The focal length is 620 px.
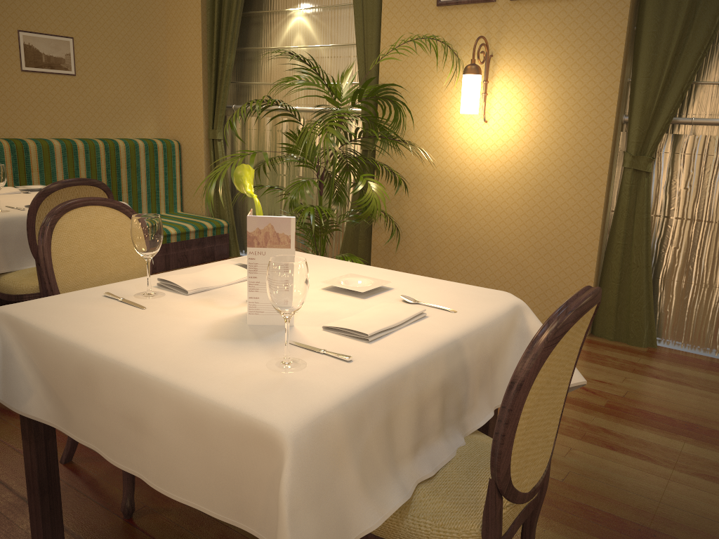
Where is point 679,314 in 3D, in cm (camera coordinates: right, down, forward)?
(191, 27, 373)

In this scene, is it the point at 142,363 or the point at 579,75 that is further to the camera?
the point at 579,75

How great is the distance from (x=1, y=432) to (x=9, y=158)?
9.13 feet

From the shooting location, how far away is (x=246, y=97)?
5.54 meters

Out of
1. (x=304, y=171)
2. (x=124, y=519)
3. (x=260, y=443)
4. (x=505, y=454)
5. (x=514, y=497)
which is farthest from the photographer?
(x=304, y=171)

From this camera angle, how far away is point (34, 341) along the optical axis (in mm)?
1480

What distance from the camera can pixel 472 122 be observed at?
4.10 metres

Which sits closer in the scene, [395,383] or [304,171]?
[395,383]

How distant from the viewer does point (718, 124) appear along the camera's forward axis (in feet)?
11.3

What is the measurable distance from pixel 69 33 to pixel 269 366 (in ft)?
15.4

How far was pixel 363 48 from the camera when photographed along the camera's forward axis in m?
4.52

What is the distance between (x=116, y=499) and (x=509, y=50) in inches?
129

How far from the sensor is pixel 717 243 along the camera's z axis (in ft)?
11.7

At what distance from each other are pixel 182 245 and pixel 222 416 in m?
4.27

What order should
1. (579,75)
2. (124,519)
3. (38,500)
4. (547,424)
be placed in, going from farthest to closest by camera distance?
(579,75) > (124,519) > (38,500) > (547,424)

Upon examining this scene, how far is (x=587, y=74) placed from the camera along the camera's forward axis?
11.9 ft

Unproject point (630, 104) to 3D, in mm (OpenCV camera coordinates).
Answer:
(1561, -951, 3581)

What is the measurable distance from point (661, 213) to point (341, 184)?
218cm

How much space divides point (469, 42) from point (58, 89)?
3.24 metres

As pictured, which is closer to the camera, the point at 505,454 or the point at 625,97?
the point at 505,454

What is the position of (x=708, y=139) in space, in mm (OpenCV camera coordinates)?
(1964, -734, 3507)

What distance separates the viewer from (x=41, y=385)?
1.51 m

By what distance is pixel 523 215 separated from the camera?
4001mm
